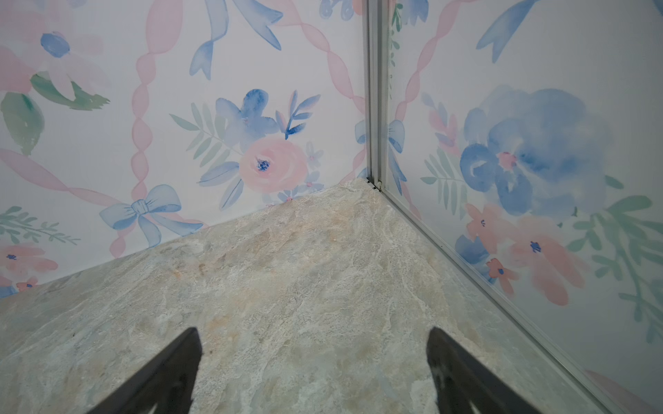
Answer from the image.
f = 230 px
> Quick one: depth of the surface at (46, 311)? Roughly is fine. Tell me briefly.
It's roughly 398 mm from the lens.
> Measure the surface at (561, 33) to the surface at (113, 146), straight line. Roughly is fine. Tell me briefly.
~589 mm
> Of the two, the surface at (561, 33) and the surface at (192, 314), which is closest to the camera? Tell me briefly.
The surface at (561, 33) sits closer.
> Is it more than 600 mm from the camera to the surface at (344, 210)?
Nope.
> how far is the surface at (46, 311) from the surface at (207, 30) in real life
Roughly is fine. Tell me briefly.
It comes to 519 mm.
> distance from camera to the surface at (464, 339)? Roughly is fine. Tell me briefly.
It's roughly 266 mm from the lens.
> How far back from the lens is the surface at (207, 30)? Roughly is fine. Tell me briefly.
Its depth is about 359 mm.
